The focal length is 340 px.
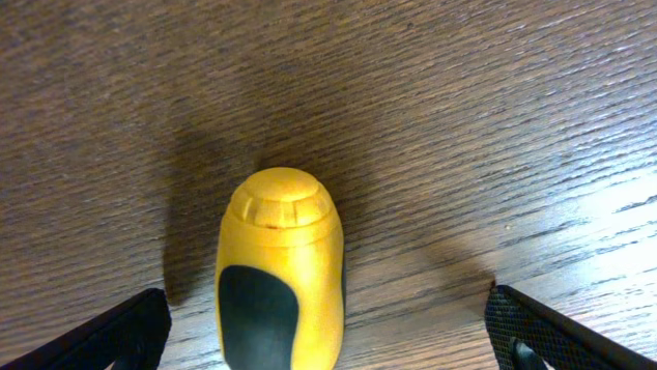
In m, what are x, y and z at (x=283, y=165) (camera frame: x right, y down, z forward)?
(-0.012, -0.005, 0.089)

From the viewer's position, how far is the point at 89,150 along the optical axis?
90 mm

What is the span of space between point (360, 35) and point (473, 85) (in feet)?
0.10

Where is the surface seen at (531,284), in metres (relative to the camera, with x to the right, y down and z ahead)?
(0.058, 0.028, 0.095)

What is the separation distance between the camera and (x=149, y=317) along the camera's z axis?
0.09 meters

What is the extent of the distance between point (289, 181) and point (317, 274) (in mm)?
19

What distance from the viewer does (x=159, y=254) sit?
0.10m

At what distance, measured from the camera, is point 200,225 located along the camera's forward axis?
0.310ft

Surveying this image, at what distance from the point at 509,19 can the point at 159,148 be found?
0.09 m

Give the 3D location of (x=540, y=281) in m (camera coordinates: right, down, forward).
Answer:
(0.060, 0.027, 0.094)

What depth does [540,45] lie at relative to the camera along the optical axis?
7.8 centimetres

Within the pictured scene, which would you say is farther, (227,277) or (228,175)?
(228,175)

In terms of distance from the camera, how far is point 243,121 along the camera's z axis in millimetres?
86

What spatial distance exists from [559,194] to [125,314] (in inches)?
4.37

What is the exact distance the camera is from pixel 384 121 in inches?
3.33

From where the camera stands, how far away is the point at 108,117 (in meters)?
0.09

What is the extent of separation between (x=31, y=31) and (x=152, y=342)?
8.4 centimetres

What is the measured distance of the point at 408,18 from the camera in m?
0.08

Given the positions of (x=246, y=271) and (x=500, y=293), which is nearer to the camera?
(x=246, y=271)

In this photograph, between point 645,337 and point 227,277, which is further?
point 645,337

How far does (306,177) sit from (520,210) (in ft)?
0.20
